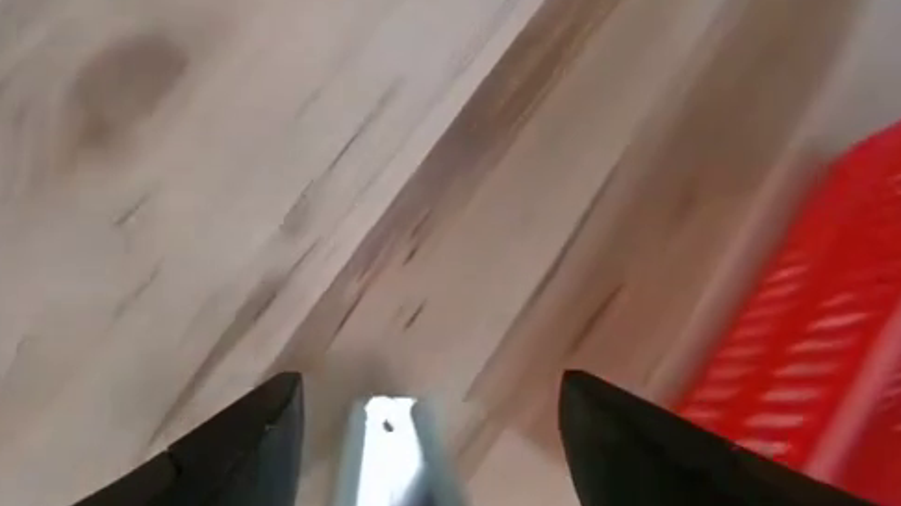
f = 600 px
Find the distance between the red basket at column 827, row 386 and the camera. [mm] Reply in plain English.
About 126 millimeters from the camera.

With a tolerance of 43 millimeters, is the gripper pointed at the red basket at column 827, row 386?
No

